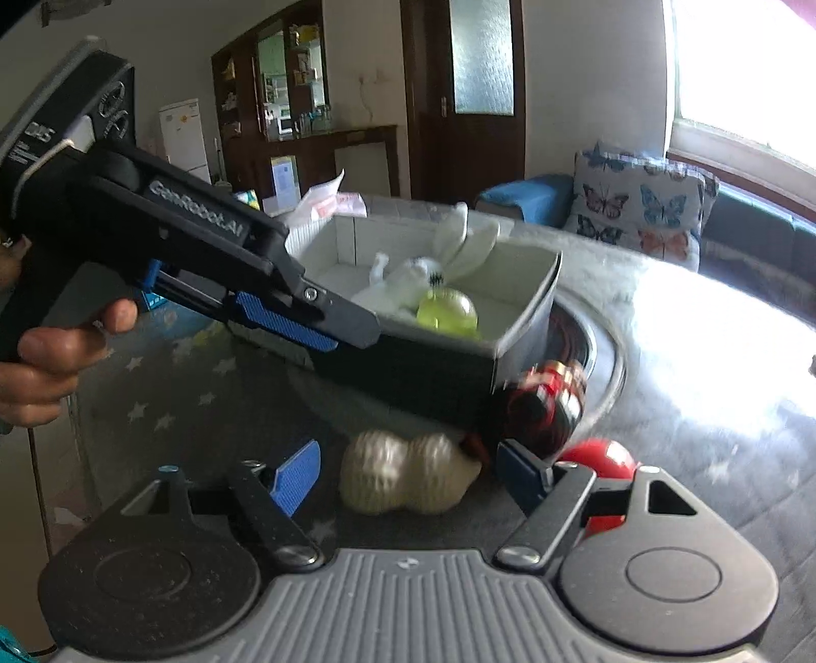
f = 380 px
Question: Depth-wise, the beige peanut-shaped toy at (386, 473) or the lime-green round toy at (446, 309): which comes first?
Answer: The beige peanut-shaped toy

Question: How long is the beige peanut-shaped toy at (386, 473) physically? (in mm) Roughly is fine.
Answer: ~71 millimeters

